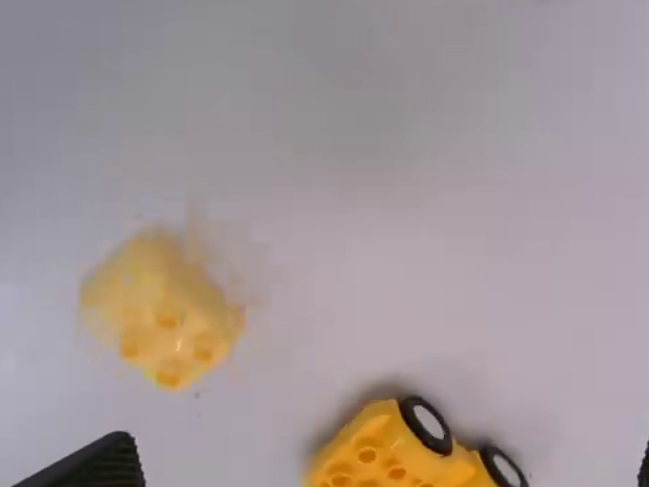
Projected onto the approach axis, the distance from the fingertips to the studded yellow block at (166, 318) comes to 7.2 cm.
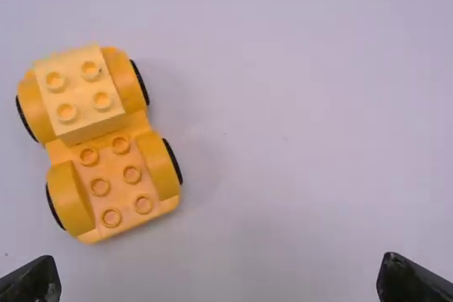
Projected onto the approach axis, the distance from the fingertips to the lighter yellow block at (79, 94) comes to 7.4 cm.
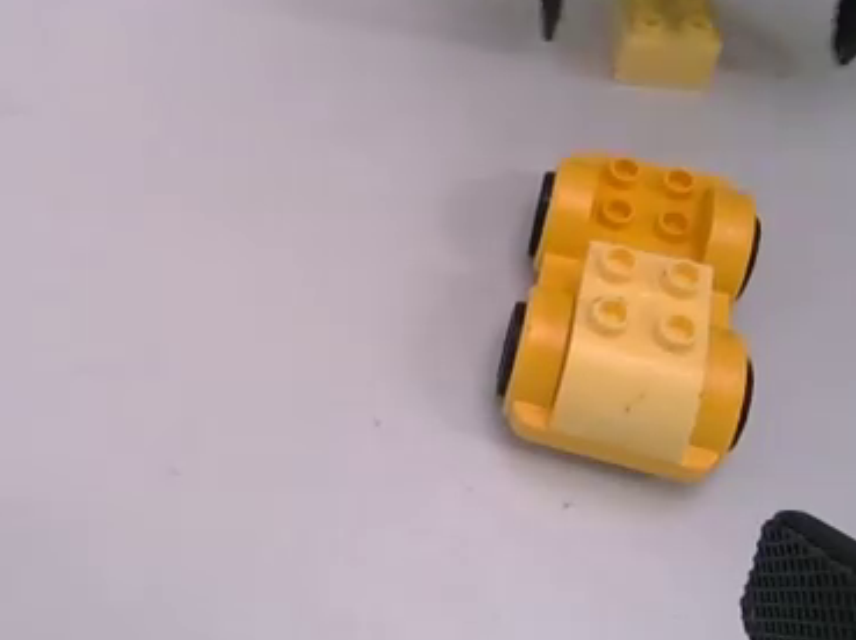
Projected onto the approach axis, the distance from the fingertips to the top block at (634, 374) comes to 11.0 cm.
